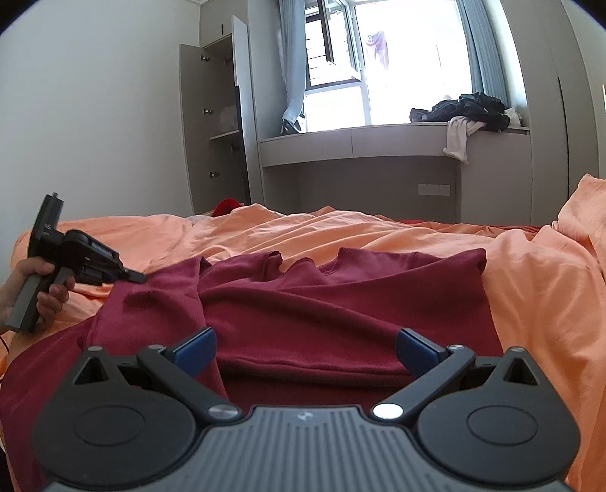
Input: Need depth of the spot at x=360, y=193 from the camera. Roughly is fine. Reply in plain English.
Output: Looks like 7 feet.
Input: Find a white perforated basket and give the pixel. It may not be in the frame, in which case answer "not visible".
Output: not visible
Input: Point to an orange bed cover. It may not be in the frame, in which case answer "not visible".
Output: x=530, y=287
